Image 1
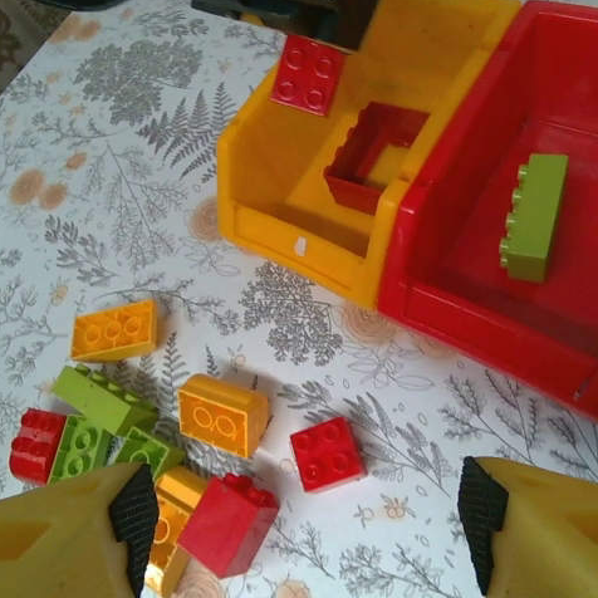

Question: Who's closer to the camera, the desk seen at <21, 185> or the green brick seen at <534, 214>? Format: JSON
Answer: {"answer": "green brick"}

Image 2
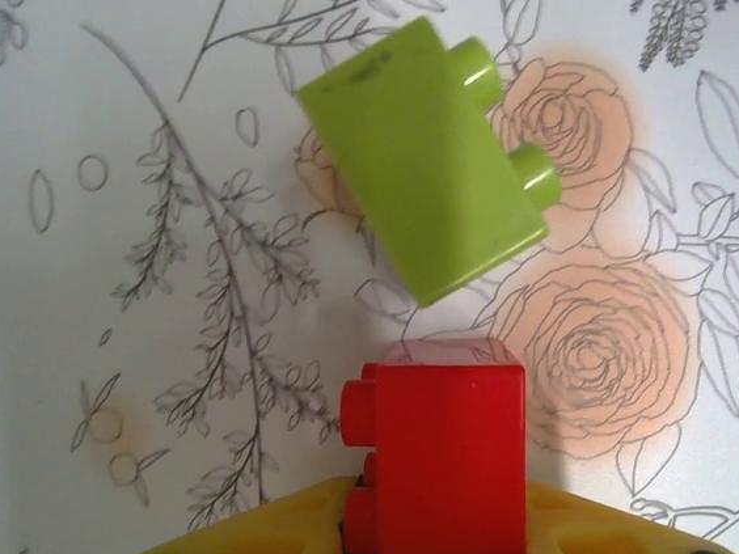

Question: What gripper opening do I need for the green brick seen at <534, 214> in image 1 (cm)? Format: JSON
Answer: {"answer_cm": 2}

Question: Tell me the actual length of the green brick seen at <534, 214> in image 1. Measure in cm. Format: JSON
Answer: {"answer_cm": 7}

